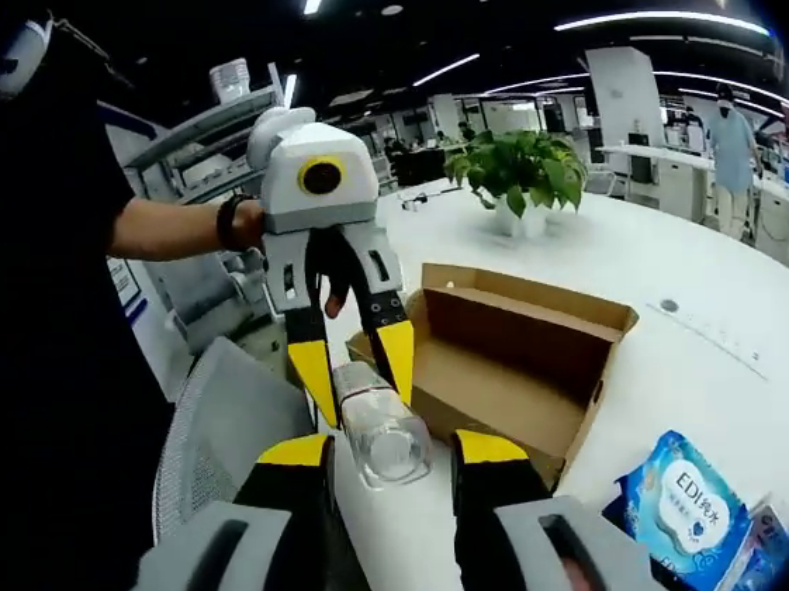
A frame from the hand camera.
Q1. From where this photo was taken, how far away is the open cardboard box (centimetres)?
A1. 36.5 centimetres

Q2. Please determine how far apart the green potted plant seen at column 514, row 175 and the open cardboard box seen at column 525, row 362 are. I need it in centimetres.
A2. 46.0 centimetres

